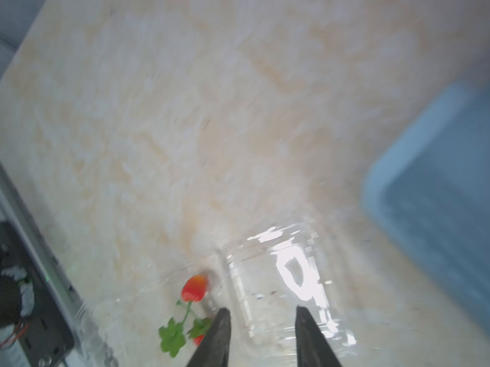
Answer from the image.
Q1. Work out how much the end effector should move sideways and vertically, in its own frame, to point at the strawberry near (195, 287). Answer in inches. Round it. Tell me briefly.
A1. Go 3in left and 3in down.

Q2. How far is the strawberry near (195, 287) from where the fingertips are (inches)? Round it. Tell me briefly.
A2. Close to 5in.

